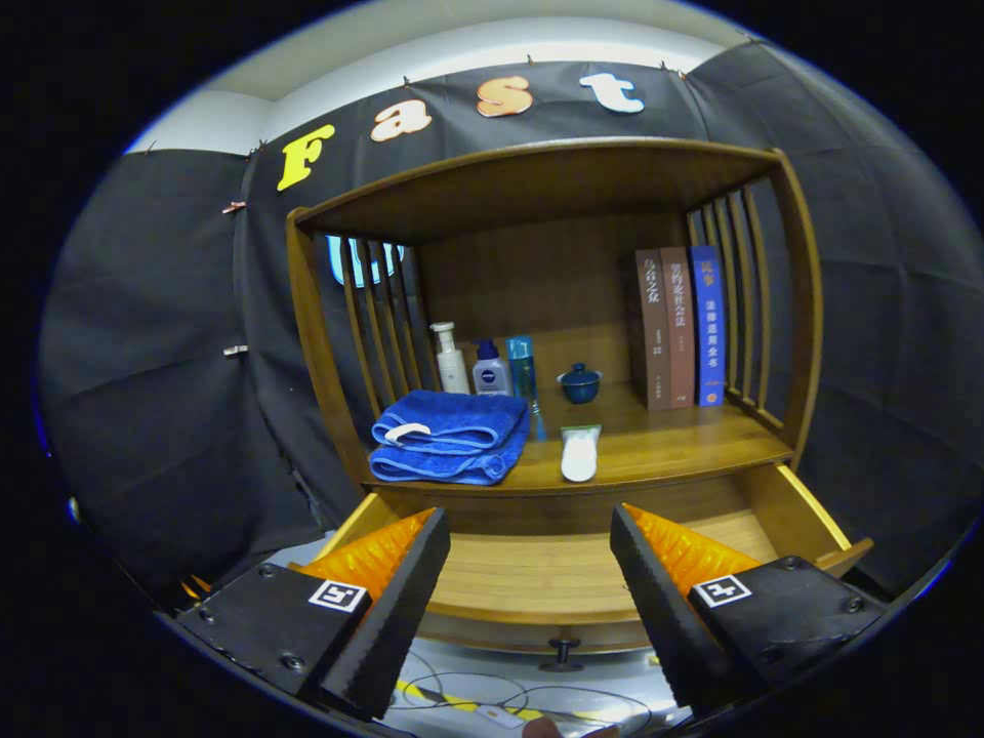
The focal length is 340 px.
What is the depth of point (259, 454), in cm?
92.5
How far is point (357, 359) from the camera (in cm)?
98.1
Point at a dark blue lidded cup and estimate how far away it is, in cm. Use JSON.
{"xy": [579, 383], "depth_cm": 53.8}
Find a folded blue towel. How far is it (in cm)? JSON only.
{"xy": [450, 436], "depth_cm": 38.5}
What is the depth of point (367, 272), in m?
0.434
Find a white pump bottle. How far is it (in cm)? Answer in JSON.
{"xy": [451, 359], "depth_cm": 53.5}
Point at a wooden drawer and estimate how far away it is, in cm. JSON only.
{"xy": [532, 574], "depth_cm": 32.4}
